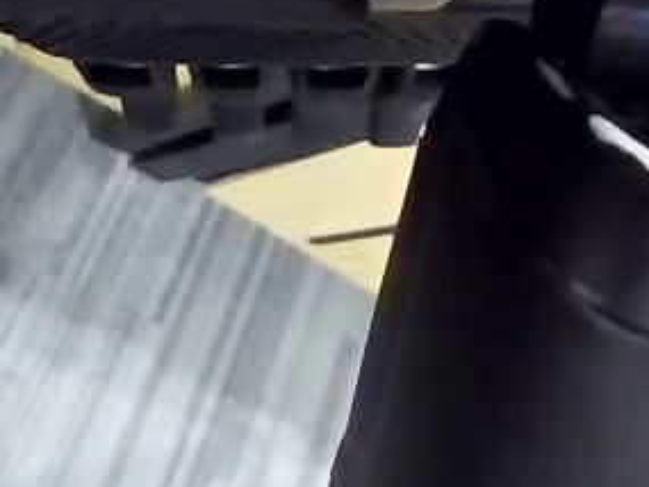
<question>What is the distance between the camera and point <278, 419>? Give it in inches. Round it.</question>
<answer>35 in.</answer>
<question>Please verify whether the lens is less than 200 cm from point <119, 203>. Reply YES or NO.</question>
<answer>YES</answer>
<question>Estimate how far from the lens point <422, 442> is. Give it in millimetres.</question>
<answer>Approximately 64 mm.</answer>
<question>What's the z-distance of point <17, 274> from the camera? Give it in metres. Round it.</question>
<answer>It's roughly 0.68 m from the lens.</answer>
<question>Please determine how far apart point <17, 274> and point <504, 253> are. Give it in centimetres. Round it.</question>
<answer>Straight line: 71 cm.</answer>
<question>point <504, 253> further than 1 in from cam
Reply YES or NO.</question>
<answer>YES</answer>
